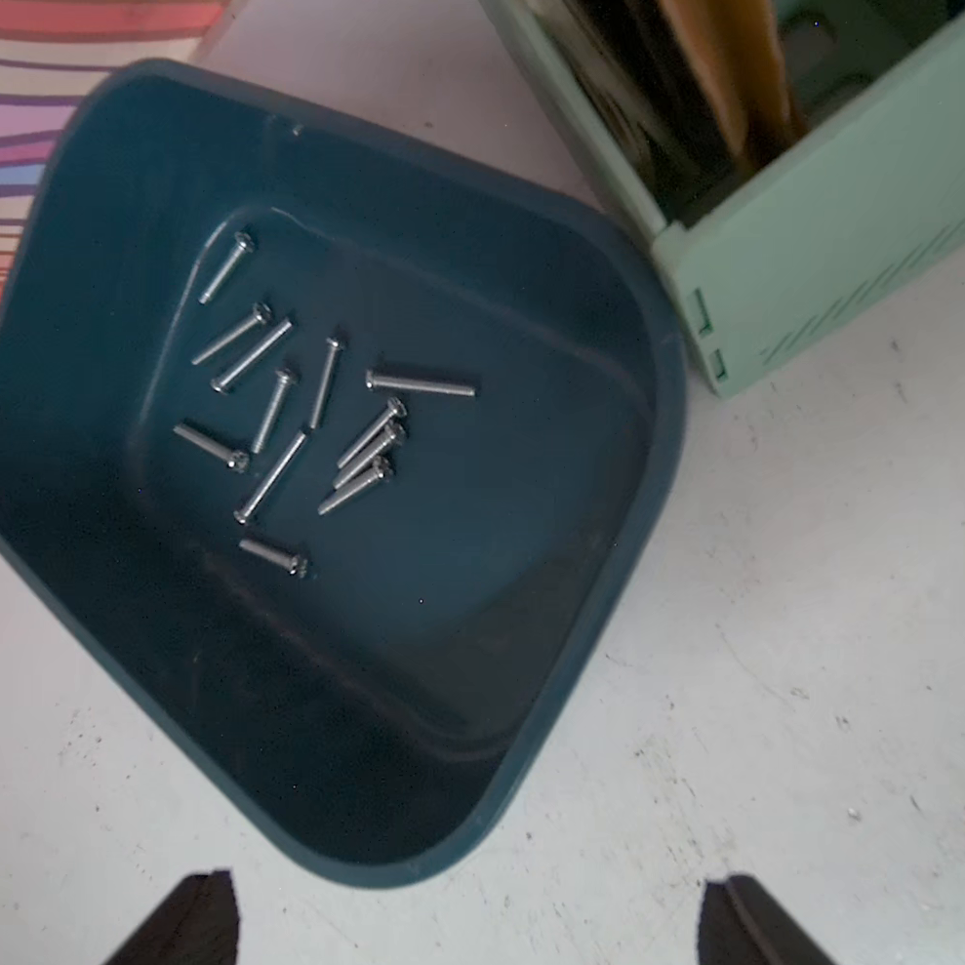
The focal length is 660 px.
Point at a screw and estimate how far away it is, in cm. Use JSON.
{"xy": [242, 239], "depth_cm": 28.2}
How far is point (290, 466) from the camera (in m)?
0.27
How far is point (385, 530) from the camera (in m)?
0.24
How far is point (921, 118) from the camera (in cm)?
10.8
